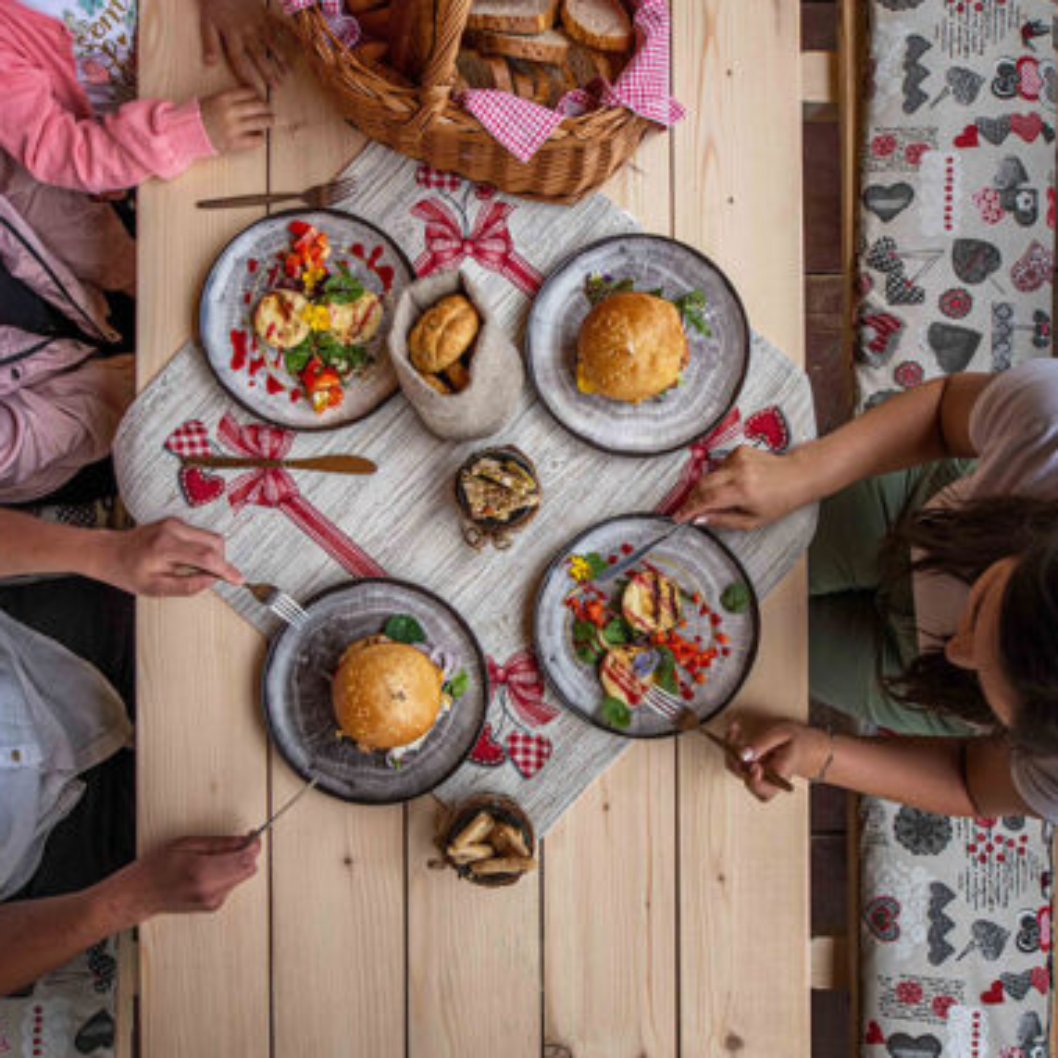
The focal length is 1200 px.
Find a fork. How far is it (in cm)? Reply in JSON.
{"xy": [304, 195], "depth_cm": 147.5}
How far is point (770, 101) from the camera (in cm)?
147.4
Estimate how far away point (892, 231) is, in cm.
175.9
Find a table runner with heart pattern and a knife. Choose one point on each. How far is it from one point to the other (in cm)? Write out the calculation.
Table runner with heart pattern: pixel (423, 479), depth ≈ 144.4 cm
Knife: pixel (290, 465), depth ≈ 145.0 cm
Gap in the image plane ≈ 16.1 cm
Depth gap = 145.0 - 144.4 = 0.6 cm
Distance = √(gap in the image plane² + depth gap²) = √(16.1² + 0.6²) = 16.1 cm
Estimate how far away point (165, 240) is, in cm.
149.5
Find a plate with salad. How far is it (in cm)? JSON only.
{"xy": [698, 331], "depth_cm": 143.5}
